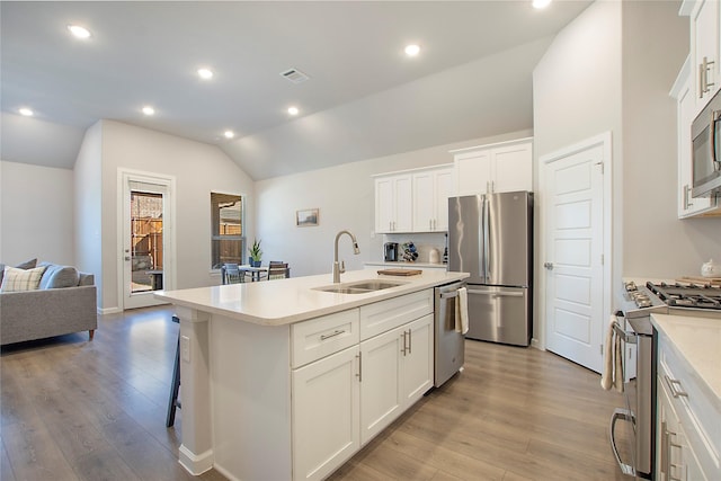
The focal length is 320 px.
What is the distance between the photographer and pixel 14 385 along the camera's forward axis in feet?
9.20

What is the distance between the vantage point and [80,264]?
20.5 ft

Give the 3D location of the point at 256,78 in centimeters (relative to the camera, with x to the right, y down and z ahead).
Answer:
(-137, -213, 425)

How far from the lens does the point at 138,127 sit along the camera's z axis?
592 cm

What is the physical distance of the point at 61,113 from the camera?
5.30 metres

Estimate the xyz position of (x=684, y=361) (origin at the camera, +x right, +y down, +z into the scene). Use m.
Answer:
(0.93, 0.34, 0.92)

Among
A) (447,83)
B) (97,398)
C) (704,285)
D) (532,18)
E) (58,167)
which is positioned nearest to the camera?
(704,285)

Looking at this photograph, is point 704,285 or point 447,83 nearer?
point 704,285

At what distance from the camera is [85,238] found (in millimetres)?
6031

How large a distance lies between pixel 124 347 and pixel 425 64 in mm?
4914

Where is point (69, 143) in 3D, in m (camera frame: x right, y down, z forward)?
(-5.45, -1.81, 6.05)

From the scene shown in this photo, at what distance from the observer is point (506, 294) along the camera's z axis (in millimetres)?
3807

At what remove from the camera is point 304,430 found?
4.72 ft

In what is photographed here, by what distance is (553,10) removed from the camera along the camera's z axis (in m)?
3.01

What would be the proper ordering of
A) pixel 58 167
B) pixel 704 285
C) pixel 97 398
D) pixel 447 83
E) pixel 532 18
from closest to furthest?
pixel 704 285
pixel 97 398
pixel 532 18
pixel 447 83
pixel 58 167

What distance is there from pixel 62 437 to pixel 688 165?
449 centimetres

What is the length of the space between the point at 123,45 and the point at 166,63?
44 cm

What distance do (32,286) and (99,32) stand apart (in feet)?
10.3

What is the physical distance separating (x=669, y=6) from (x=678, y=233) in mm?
1811

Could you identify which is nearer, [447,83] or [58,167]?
[447,83]

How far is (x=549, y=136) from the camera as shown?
3.56 m

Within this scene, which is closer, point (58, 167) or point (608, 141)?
point (608, 141)

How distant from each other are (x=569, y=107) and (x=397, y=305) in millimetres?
2816
